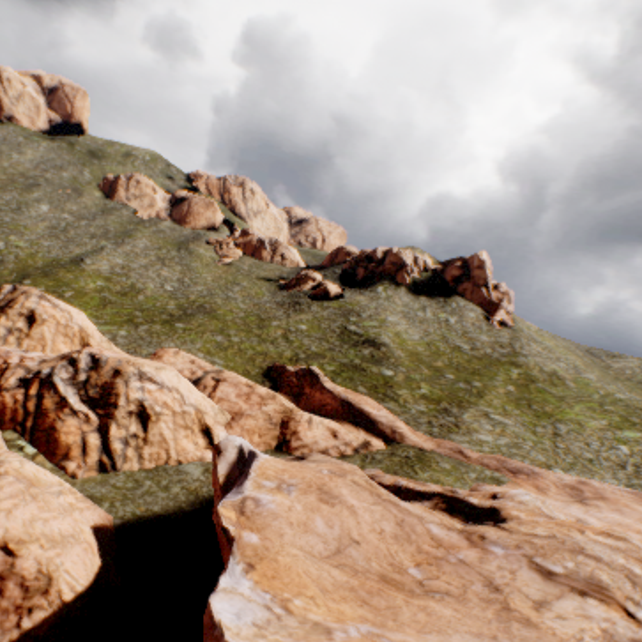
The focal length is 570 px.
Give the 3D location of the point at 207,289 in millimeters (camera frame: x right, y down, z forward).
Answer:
(-15964, -4064, 78512)

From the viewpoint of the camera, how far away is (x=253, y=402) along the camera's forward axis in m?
41.8

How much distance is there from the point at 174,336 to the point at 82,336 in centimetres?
1309

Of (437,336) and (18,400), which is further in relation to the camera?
(437,336)

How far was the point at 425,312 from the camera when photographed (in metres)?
77.9

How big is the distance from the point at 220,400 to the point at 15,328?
17.9m

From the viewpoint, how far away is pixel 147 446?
113ft

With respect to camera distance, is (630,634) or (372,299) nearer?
(630,634)

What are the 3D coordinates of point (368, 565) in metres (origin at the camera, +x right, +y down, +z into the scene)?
(1.69, 8.77, 19.59)

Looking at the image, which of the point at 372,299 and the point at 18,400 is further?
the point at 372,299

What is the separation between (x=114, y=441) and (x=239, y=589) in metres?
21.6

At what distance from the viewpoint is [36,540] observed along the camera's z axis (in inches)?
863

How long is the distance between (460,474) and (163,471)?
769 inches

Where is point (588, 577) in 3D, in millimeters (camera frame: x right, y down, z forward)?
(9044, 8887, 19734)

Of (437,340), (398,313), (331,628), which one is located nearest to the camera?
(331,628)

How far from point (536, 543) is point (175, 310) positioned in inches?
2121

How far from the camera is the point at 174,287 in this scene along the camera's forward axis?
7684 cm

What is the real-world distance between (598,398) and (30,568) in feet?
184

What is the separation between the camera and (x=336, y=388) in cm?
4884

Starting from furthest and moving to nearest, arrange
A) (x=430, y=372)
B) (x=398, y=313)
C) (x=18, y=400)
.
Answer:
(x=398, y=313)
(x=430, y=372)
(x=18, y=400)

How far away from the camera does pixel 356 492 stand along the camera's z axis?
76.4 feet

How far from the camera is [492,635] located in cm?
1549

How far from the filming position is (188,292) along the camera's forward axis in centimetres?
7551
